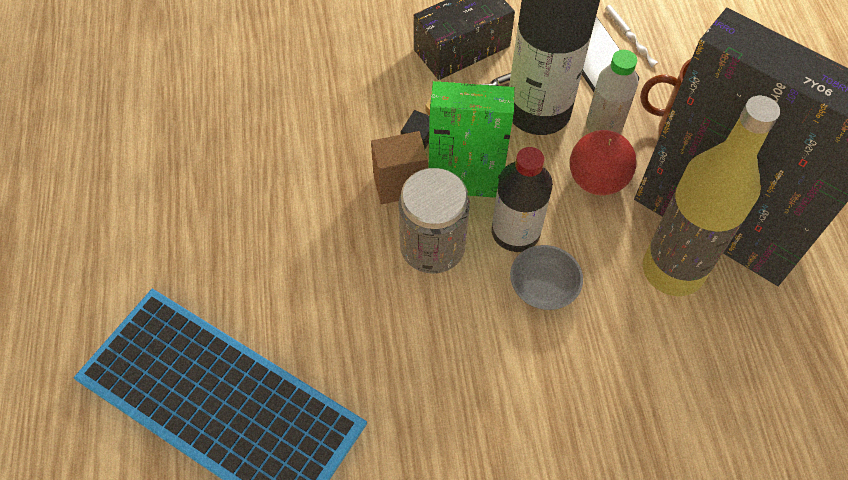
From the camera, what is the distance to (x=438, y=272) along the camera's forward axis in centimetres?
100.0

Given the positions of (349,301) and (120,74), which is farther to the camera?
(120,74)

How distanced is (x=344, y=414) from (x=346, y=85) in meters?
0.470

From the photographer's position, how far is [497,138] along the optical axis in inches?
37.64

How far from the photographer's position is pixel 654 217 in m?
1.049

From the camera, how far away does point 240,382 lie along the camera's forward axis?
922 millimetres

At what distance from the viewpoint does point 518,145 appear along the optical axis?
1104 millimetres

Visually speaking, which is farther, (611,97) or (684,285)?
(611,97)

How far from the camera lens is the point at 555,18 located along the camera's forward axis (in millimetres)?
932

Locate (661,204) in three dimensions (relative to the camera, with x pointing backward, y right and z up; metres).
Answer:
(-1.032, 0.291, 0.044)

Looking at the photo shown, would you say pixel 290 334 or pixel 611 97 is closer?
pixel 290 334

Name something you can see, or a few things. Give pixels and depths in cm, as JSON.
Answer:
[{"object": "jar", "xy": [433, 220], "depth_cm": 90.8}, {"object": "bottle", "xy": [709, 204], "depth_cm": 83.4}]

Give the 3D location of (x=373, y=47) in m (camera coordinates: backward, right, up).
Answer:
(-1.188, -0.071, 0.271)

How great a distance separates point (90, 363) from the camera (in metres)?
0.932

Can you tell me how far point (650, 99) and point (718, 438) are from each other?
0.469 meters

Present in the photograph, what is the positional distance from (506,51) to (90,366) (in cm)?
68.1

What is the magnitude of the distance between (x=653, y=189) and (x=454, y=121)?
10.57 inches

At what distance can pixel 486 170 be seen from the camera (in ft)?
3.320
